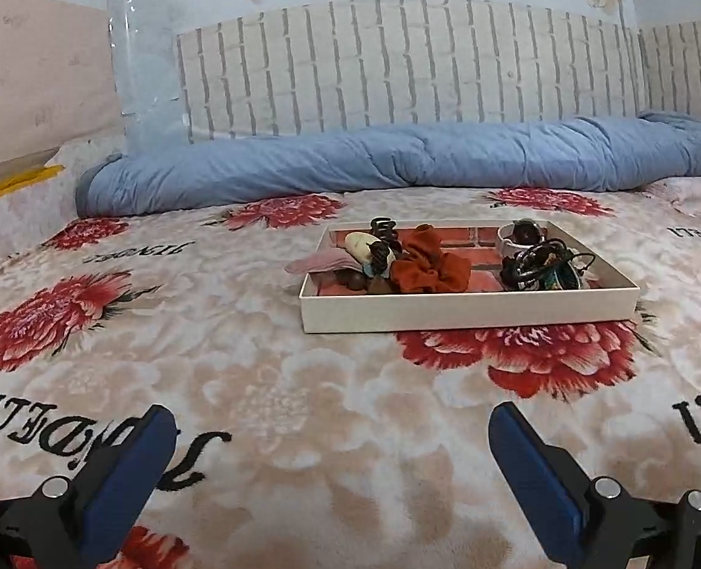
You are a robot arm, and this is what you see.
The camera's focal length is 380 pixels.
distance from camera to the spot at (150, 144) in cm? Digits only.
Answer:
123.8
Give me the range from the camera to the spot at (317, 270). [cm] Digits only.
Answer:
36.8
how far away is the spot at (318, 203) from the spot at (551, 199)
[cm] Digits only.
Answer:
51.8
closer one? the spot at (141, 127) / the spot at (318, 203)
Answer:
spot at (318, 203)
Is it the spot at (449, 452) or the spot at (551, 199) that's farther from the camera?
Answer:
spot at (551, 199)
